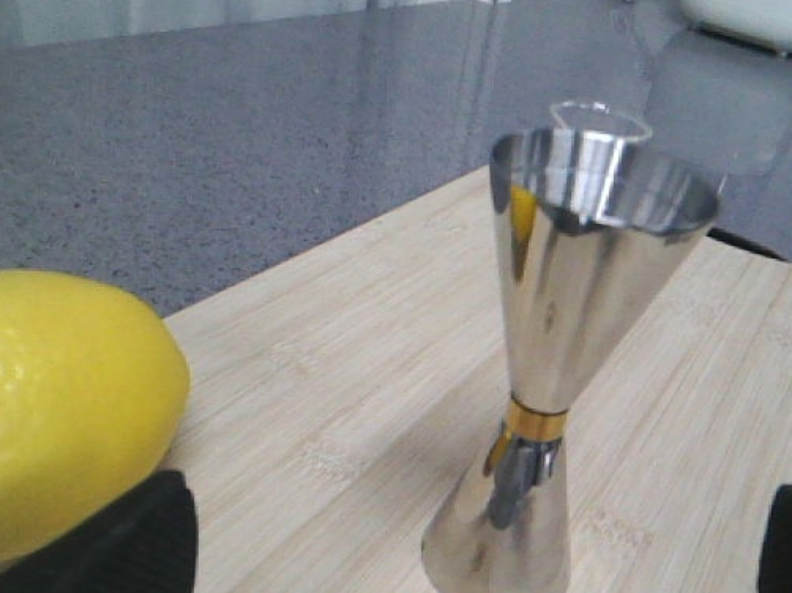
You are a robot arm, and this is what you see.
Hey, is the jigger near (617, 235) within 10 centimeters of your fingertips right now? Write 1 for yes and 0 for no.
Answer: 1
